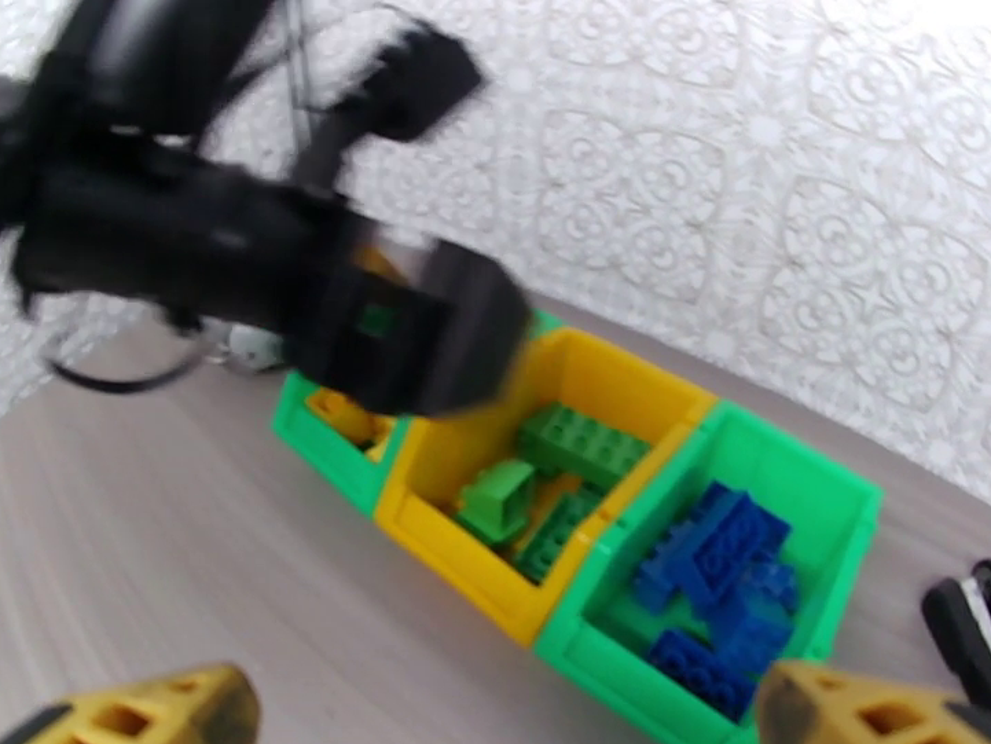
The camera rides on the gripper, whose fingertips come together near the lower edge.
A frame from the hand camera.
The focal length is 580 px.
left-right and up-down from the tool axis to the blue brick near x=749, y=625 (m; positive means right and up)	[0.11, -0.12]
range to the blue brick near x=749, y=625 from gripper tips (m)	0.21
